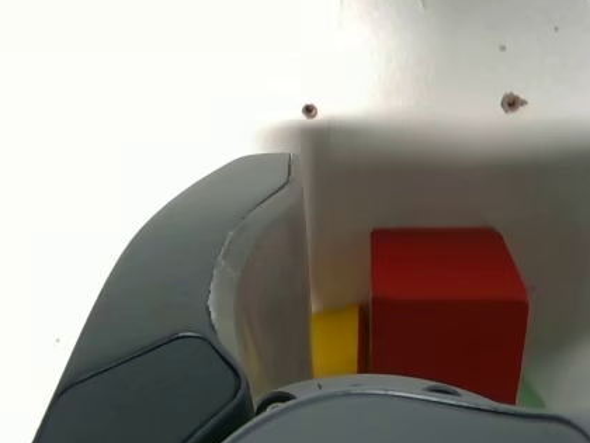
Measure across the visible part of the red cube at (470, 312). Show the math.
Real span ≈ 3.9 cm
Edge pixels: (370, 302), (527, 318)
Apparent span = √((527 - 370)² + (318 - 302)²) = 158 px
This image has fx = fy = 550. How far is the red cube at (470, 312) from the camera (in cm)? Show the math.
Depth = focal length × real span / apparent span = 550 × 3.9 / 158 = 13.6 cm
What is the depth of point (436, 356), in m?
0.14
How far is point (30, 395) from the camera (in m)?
0.23
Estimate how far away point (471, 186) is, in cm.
16.8
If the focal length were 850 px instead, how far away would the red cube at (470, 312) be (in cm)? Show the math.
Depth = focal length × real span / apparent span = 850 × 3.9 / 158 = 21.0 cm
